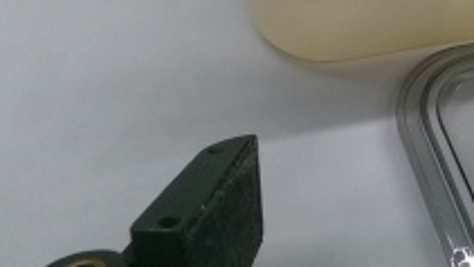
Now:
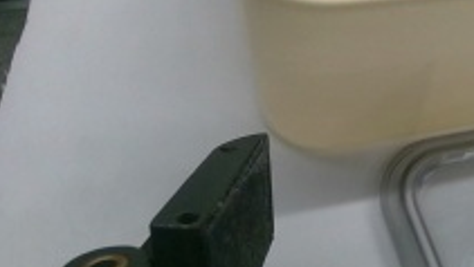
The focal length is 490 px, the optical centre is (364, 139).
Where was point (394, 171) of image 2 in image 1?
[413, 85]
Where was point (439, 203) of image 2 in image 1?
[470, 122]
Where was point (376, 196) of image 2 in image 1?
[392, 115]
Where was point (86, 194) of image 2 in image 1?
[41, 116]
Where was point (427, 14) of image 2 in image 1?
out of view
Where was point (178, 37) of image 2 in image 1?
out of view
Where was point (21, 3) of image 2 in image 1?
out of view
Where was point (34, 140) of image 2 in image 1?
out of view
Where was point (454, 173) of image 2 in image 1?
out of view
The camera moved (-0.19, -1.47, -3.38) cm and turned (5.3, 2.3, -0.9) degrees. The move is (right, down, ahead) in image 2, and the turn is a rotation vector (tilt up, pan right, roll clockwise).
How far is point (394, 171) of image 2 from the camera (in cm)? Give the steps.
Same point in image 1: (413, 85)
Lens distortion: small
With the camera's turn undone = (413, 85) rotated by (-5.3, -2.3, 0.9) degrees = (393, 131)
Parallax in y = 131 − 171 = -40 px
Pixels from centre = 131 − 139 = -8 px
Depth = (focal length × move down − pixels from centre × move ahead) / parallax = (490 × (-1.47) − (-8) × (-3.38)) / (-40) = (-720.3 − 27.04) / (-40) = -747.34 / (-40) = 18.7 cm
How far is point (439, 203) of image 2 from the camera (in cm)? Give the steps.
Same point in image 1: (470, 122)
Lens distortion: small
With the camera's turn undone = (470, 122) rotated by (-5.3, -2.3, 0.9) degrees = (450, 169)
Parallax in y = 169 − 203 = -34 px
Pixels from centre = 169 − 139 = 30 px
Depth = (focal length × move down − pixels from centre × move ahead) / parallax = (490 × (-1.47) − 30 × (-3.38)) / (-34) = (-720.3 − (-101.4)) / (-34) = -618.9 / (-34) = 18.2 cm
